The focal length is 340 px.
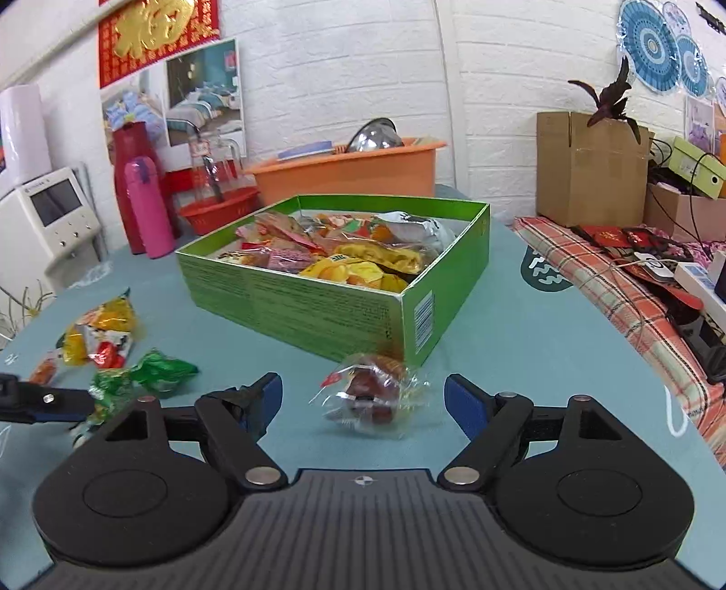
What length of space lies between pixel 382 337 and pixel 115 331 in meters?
0.278

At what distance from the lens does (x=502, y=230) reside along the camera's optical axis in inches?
17.28

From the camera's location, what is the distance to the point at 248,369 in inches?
9.89

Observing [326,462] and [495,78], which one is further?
[495,78]

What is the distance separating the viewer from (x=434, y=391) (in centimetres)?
21.0

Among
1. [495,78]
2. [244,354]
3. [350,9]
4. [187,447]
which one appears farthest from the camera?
[495,78]

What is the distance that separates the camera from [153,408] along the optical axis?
76 mm

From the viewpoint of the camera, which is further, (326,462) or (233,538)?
(326,462)

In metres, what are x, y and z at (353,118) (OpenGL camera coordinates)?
(-0.027, 0.376, -0.649)

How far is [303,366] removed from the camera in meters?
0.248

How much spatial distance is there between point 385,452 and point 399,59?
28.20 inches

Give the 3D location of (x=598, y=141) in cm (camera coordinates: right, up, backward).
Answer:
(47.4, 31.4, -51.7)

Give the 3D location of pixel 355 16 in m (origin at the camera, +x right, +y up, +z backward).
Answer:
(-0.023, 0.586, -0.531)

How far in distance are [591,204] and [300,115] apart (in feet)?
2.135

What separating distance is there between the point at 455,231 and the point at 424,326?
0.586 ft

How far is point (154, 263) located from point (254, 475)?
0.604 m

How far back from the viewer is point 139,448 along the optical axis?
57 mm

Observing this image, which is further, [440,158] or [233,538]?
[440,158]

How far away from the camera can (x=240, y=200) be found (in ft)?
1.882

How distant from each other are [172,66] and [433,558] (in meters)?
0.867

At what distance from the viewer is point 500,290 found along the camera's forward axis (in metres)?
0.307

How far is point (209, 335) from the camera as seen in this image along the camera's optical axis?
0.983ft

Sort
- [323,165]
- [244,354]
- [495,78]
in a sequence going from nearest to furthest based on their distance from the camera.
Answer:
[244,354] < [323,165] < [495,78]
